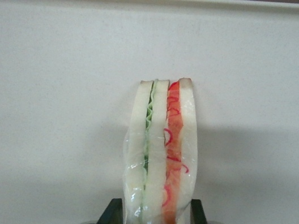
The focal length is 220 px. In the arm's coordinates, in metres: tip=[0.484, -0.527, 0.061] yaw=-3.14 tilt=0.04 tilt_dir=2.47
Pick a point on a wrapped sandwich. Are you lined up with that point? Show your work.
Wrapped sandwich: pixel (160, 159)
Going straight down, the gripper lands at: (157, 208)
Gap right in the picture ≈ 0.003 m
Gap up in the picture ≈ 0.041 m
Picture right, in the arm's axes = (cos(yaw), sin(yaw)) = (cos(-3.14), sin(-3.14)) = (-1.000, -0.002)
Picture up, in the arm's axes = (-sin(yaw), cos(yaw)) = (0.002, -1.000)
Move = gap right · picture right + gap up · picture up = 0.003 · (-1.000, -0.002) + 0.041 · (0.002, -1.000) = (-0.003, -0.041) m
Goal = tip + move = (0.484, -0.527) + (-0.003, -0.041) = (0.481, -0.568) m
Length of the move = √((-0.003)² + (-0.041)²) = 0.041 m
Lined up (within 0.02 m)? 0.041 ≥ 0.02, so no
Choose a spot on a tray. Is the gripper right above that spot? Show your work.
Tray: pixel (273, 84)
Going straight down, the gripper lands at: (157, 208)
Gap right in the picture ≈ 0.107 m
Gap up in the picture ≈ 0.092 m
Picture right, in the arm's axes = (cos(yaw), sin(yaw)) = (cos(-3.14), sin(-3.14)) = (-1.000, -0.002)
Picture up, in the arm's axes = (-sin(yaw), cos(yaw)) = (0.002, -1.000)
Move = gap right · picture right + gap up · picture up = 0.107 · (-1.000, -0.002) + 0.092 · (0.002, -1.000) = (-0.107, -0.092) m
Goal = tip + move = (0.484, -0.527) + (-0.107, -0.092) = (0.377, -0.619) m
Length of the move = √((-0.107)² + (-0.092)²) = 0.141 m
Lined up (within 0.02 m)? 0.141 ≥ 0.02, so no
